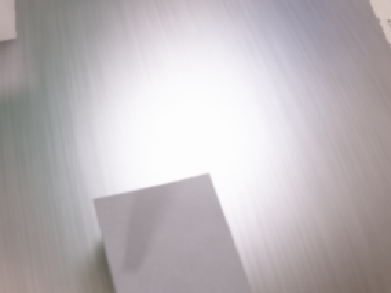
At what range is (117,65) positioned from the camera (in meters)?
0.212

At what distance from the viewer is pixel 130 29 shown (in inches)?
8.83

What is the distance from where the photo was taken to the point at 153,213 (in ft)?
0.421

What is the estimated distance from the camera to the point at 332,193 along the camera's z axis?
197mm

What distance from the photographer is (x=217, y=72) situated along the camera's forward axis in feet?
0.719

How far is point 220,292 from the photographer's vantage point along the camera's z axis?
12.0cm

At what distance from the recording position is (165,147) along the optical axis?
0.195 metres
